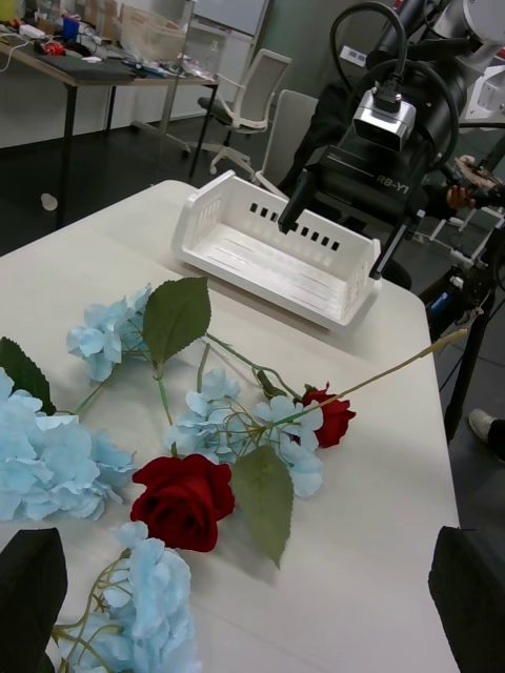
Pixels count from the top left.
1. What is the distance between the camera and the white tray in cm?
94 cm
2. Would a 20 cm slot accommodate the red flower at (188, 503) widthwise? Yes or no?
Yes
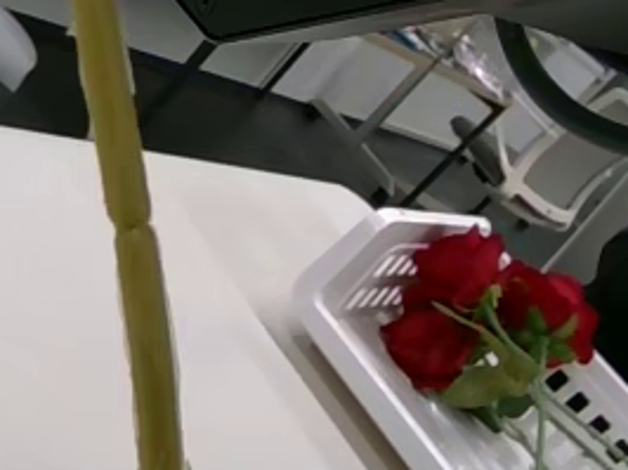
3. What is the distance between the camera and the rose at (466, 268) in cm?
76 cm
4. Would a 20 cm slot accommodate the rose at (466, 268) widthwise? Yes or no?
Yes
